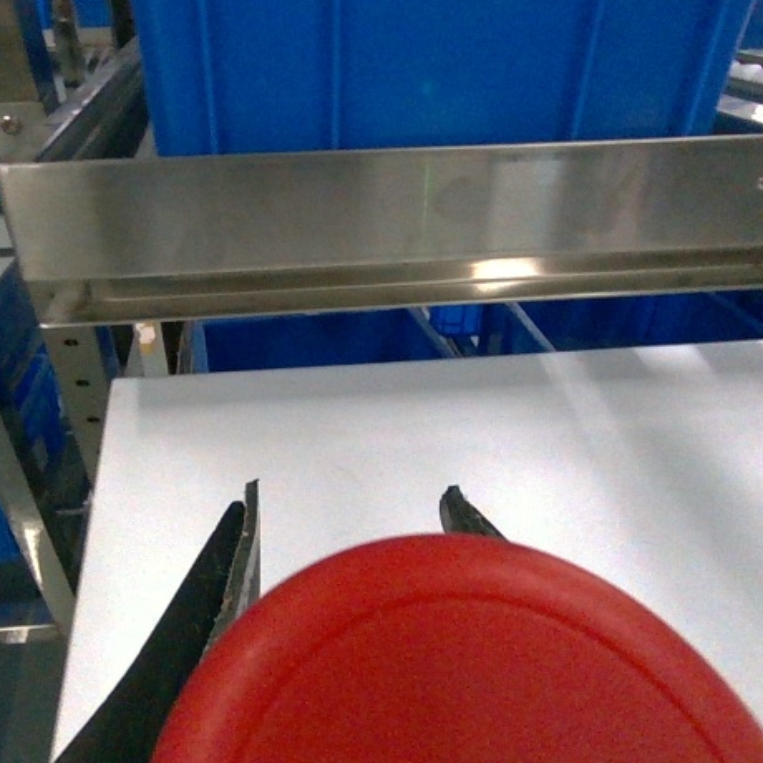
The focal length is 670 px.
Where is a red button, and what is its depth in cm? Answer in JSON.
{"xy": [473, 654], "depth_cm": 7.6}
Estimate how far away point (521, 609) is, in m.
0.072
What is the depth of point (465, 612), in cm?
7.3
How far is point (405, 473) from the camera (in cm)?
42.7
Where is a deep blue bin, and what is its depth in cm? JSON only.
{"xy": [440, 52], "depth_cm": 35.3}
